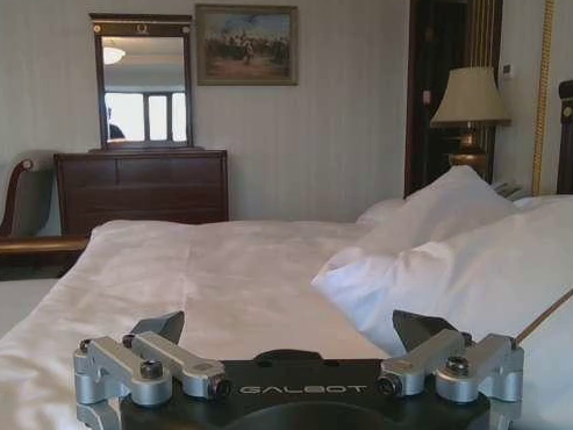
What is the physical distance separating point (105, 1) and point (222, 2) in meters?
0.868

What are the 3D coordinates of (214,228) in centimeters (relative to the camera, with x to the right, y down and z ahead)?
(-24.0, 4.5, 152.0)

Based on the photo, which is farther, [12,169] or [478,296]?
[12,169]

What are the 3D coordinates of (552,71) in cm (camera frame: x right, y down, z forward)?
(133.0, -71.9, 234.2)

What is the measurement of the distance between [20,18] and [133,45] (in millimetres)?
813

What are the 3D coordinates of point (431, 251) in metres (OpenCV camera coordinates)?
(0.166, 0.042, 0.533)

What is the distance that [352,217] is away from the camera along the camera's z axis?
3957 mm

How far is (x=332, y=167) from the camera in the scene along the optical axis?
386.0cm

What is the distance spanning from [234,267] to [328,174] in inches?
112.78

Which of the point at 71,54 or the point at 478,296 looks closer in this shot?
the point at 478,296

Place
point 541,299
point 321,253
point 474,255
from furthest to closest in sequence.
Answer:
point 321,253
point 474,255
point 541,299

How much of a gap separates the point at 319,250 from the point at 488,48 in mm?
2189

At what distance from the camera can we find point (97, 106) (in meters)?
3.399

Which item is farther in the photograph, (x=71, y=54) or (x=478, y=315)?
(x=71, y=54)

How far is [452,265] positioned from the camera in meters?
0.496

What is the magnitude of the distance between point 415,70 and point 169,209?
7.356 ft

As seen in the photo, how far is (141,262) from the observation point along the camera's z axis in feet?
3.661

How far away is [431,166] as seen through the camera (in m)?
3.813

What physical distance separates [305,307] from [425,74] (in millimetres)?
3347

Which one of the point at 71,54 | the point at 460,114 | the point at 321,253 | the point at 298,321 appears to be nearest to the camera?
the point at 298,321

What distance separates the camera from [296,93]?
12.174ft

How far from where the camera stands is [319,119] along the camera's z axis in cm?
377.8

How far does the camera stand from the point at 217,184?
126.16 inches
